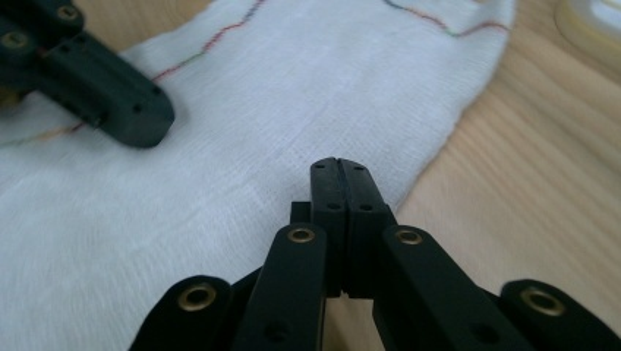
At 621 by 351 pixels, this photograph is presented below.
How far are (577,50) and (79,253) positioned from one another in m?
0.228

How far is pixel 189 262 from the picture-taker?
0.092 metres

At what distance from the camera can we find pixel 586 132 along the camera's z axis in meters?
0.127

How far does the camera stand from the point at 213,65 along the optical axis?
15.2cm

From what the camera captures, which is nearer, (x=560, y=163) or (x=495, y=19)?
(x=560, y=163)

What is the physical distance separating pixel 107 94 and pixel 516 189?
0.146 m

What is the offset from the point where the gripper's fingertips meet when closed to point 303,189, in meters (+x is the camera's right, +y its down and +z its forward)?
(-0.011, -0.002, -0.006)

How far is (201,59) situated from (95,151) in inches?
2.48

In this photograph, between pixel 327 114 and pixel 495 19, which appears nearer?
pixel 327 114

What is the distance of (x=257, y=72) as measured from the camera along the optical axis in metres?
0.149

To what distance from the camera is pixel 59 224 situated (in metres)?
0.114

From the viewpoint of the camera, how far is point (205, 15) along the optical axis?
0.168 meters

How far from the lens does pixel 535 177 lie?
0.117 m

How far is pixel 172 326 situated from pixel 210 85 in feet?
0.385

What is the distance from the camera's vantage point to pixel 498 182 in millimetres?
117

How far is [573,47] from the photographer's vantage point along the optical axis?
152mm

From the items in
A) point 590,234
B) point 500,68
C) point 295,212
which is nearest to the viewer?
point 295,212

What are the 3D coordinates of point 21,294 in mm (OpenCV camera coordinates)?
(-93, 39, 102)

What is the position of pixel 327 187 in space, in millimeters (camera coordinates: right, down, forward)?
(5, 4, 88)

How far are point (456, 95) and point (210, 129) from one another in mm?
103

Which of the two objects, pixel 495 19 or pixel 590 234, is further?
pixel 495 19

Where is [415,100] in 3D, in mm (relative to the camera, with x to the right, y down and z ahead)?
(45, -32, 135)

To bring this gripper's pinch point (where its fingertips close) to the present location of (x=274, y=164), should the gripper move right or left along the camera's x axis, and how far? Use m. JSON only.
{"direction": "left", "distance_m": 0.021}

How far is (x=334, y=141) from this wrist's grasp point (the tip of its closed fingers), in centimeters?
1.9

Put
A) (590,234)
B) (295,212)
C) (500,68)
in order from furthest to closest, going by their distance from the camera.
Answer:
(500,68) > (590,234) > (295,212)

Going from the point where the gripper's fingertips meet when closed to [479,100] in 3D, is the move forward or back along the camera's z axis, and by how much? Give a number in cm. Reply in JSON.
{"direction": "forward", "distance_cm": 2.5}

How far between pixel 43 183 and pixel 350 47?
0.469 ft
